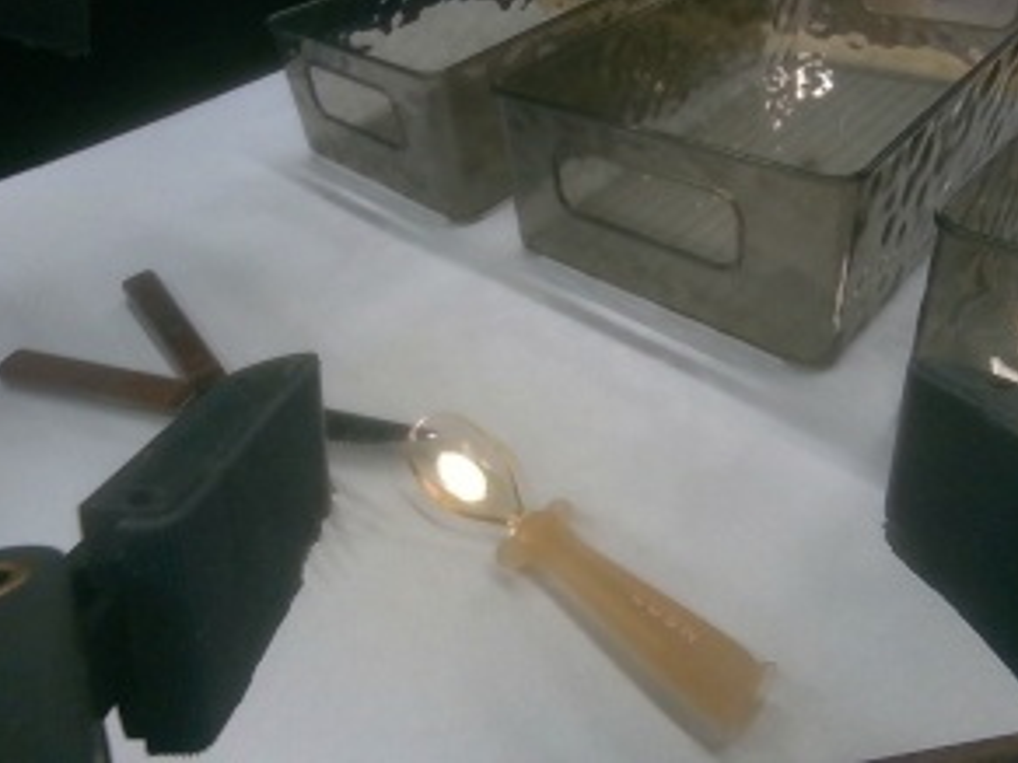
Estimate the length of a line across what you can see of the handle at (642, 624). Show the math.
True span ≈ 8.3 cm
Opposite edges: (520, 518), (749, 718)
Apparent span = √((749 − 520)² + (718 − 518)²) = 304 px
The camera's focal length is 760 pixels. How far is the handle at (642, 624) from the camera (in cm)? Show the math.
Depth = focal length × true span ÷ apparent span = 760 × 8.3 ÷ 304 = 20.8 cm
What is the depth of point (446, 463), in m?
0.256
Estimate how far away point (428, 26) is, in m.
0.483
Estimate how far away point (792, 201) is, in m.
0.230
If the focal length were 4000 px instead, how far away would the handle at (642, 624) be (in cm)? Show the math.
Depth = focal length × true span ÷ apparent span = 4000 × 8.3 ÷ 304 = 109.2 cm
